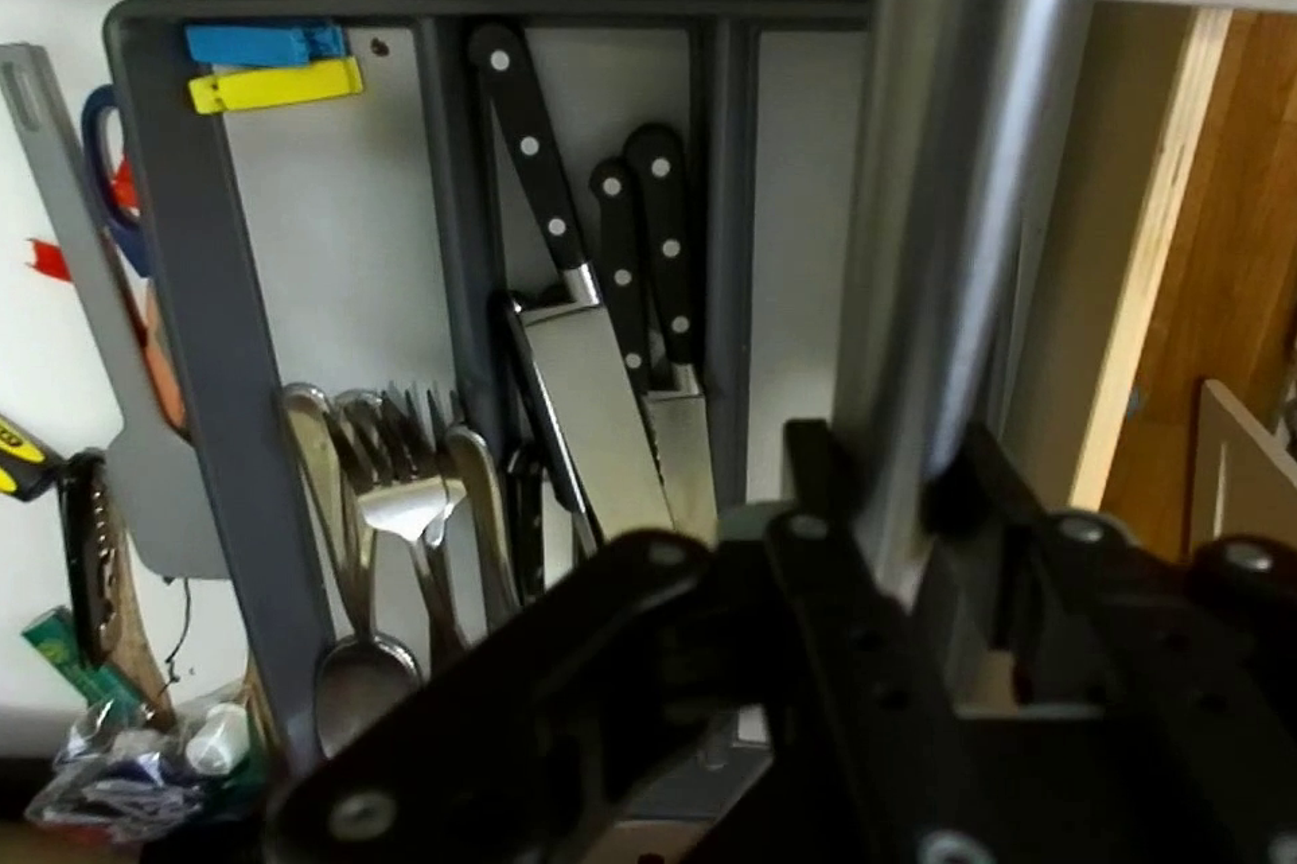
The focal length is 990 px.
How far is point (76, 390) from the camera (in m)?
0.48
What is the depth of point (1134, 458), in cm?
128.6
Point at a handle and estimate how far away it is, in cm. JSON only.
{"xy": [651, 146], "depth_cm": 39.6}
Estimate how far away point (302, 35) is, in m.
0.36
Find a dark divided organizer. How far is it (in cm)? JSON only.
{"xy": [179, 148], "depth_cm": 38.6}
